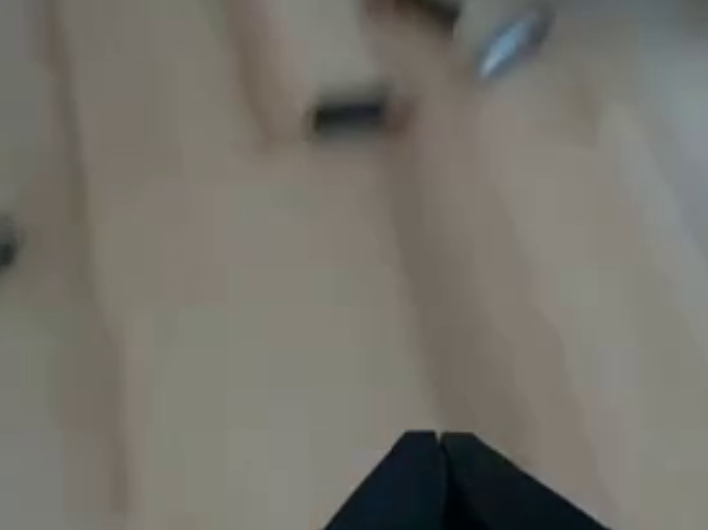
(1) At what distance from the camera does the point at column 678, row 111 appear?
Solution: Around 0.404 m.
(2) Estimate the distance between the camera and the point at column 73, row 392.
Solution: Around 0.288 m.
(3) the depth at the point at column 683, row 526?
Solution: Around 0.295 m.
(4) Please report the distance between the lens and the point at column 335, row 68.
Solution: Around 0.386 m.
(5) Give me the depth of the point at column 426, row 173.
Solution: Around 0.362 m.
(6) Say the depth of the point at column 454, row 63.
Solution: Around 0.399 m.
